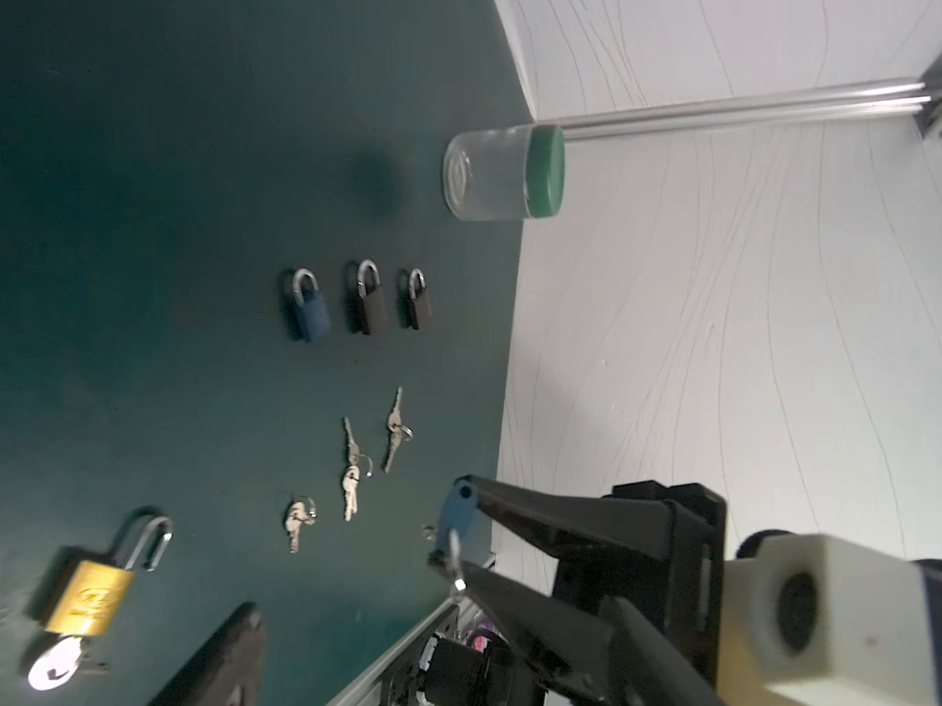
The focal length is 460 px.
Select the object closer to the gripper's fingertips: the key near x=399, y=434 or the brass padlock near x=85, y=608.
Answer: The brass padlock.
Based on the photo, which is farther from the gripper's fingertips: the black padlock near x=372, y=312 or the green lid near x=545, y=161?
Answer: The green lid.
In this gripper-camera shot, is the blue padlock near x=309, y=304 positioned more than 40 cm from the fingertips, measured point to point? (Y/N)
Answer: N.
